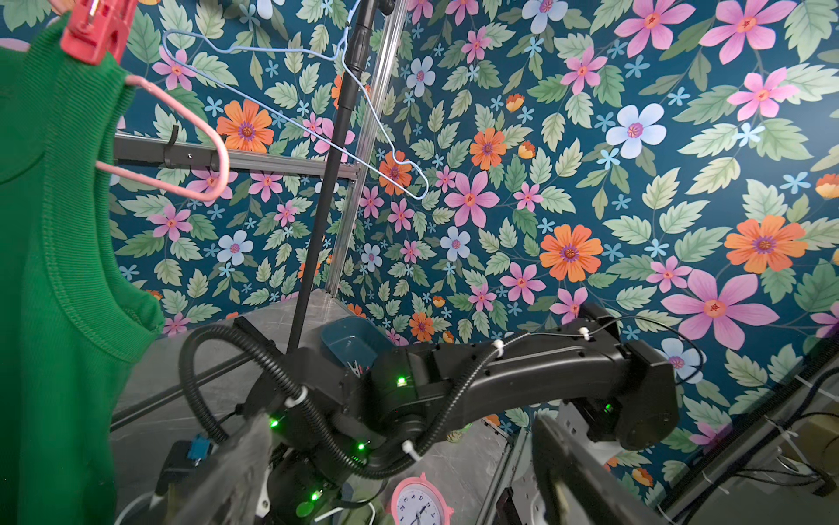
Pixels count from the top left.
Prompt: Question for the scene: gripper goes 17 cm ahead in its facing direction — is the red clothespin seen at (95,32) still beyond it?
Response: no

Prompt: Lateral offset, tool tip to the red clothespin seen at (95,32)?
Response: left: 14.9 cm

